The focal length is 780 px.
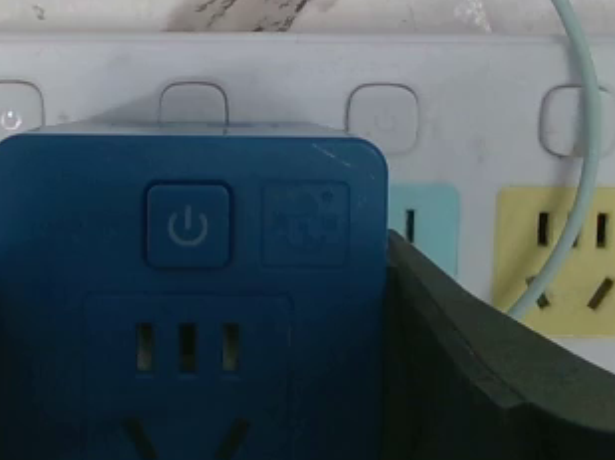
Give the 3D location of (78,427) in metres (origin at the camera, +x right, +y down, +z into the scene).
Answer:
(-0.033, 0.029, 0.114)

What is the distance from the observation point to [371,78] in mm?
172

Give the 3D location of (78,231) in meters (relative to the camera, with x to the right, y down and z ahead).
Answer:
(-0.033, 0.000, 0.109)

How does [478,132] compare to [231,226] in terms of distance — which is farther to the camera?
[478,132]

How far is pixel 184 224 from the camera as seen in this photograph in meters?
0.110

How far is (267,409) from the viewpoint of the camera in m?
0.118

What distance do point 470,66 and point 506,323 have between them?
0.084 meters

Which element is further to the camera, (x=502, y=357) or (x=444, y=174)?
(x=444, y=174)

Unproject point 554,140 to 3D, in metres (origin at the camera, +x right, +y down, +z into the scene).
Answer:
(0.054, -0.020, 0.175)

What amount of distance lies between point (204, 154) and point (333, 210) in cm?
2.0

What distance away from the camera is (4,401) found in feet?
0.370

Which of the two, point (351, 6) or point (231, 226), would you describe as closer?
point (231, 226)

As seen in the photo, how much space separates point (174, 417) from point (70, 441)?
1.6 centimetres

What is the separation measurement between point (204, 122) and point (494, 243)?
7.1 centimetres

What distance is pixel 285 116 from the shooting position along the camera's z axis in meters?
0.174

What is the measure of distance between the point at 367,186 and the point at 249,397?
0.035m

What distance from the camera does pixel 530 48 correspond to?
0.561 ft

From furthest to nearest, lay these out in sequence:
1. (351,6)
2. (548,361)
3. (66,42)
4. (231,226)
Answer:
(351,6) > (66,42) > (231,226) > (548,361)

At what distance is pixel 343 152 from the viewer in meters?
0.112

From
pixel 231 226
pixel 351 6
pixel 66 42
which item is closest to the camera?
pixel 231 226

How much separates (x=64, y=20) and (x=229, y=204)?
11.7 centimetres

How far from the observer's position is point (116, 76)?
171 mm

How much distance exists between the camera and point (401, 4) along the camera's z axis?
0.198 meters
